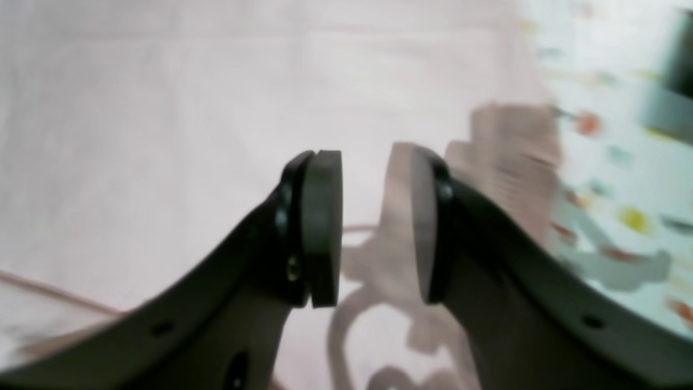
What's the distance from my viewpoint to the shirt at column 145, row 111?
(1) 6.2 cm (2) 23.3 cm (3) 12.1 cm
2
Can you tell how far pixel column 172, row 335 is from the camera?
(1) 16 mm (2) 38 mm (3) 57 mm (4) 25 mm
3
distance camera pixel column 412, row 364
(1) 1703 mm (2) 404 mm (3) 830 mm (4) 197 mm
4
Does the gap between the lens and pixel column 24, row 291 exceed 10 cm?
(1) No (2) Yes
2
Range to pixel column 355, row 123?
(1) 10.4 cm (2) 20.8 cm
2
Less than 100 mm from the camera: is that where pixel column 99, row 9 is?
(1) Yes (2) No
2
